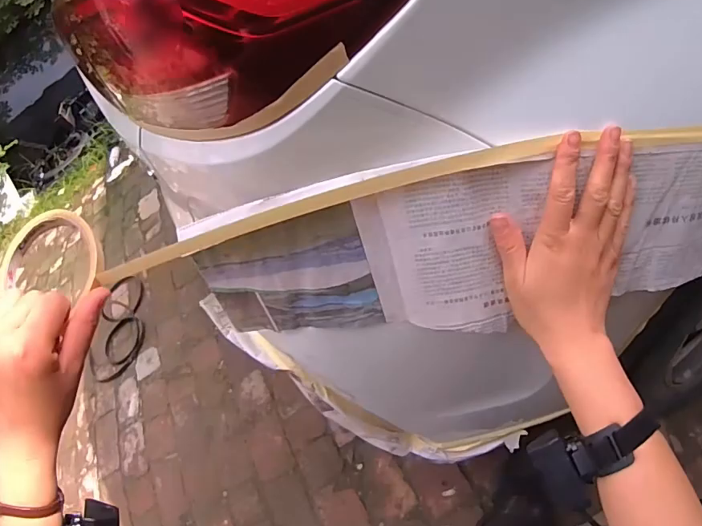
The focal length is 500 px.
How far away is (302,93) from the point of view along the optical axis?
303 mm

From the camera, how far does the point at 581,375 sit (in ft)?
1.105

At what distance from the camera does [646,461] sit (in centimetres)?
29.9

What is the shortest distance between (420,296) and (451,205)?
85 millimetres

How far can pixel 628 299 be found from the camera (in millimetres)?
418

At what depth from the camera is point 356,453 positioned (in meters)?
1.206

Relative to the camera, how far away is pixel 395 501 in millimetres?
1081

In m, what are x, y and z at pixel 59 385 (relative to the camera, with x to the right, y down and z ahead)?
(-0.198, 0.075, 0.282)

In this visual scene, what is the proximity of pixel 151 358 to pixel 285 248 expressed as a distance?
1.530m

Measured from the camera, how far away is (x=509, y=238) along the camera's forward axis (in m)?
0.359

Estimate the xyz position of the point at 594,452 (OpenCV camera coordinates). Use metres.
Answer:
(0.183, 0.143, 0.323)

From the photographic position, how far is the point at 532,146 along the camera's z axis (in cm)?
32.7

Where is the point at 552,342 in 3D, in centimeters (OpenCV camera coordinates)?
(15.6, 6.0, 35.8)

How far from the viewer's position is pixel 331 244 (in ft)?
1.288
